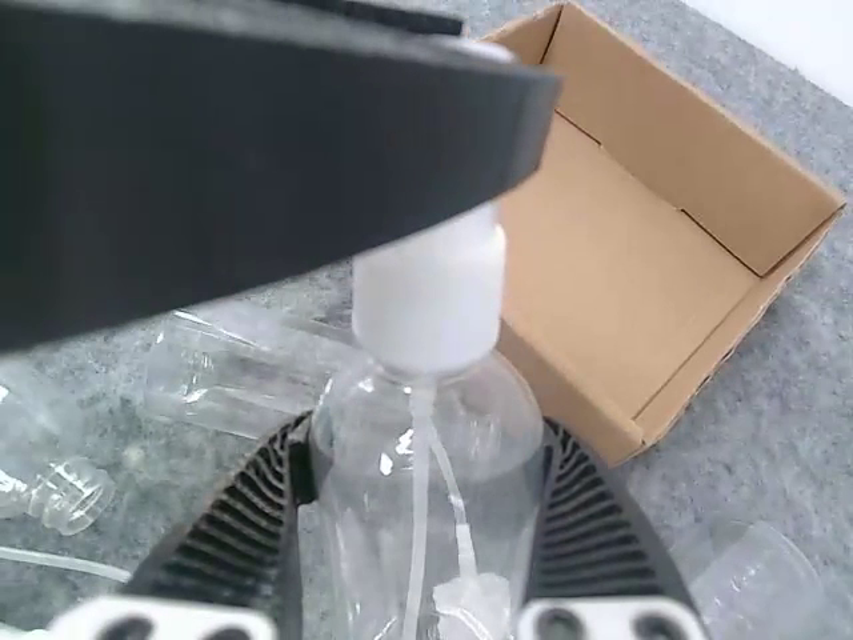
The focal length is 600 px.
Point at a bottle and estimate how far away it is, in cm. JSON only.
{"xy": [428, 430], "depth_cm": 10.6}
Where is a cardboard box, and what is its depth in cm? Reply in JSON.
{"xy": [659, 227], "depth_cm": 30.0}
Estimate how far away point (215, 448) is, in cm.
20.6
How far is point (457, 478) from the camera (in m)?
0.107
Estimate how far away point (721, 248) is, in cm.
29.8
